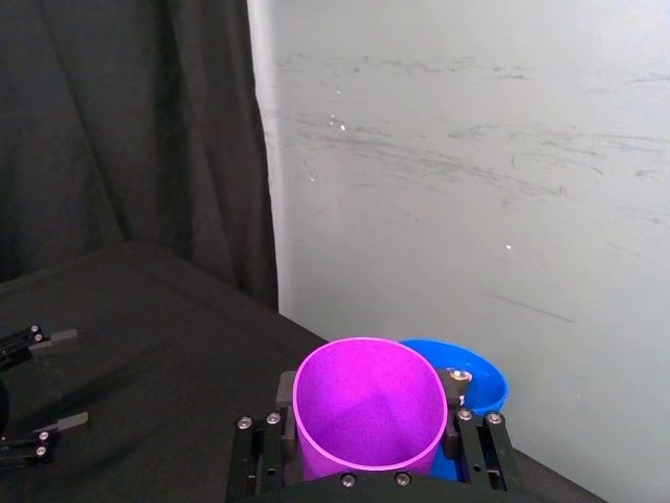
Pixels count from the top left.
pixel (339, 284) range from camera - 90.5 cm
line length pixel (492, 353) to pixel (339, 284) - 34.4 cm
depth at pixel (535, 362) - 65.4 cm
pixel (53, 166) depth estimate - 65.0 cm
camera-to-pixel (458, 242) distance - 66.5 cm
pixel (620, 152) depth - 47.4 cm
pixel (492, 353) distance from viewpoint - 70.5 cm
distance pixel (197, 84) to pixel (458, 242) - 53.8 cm
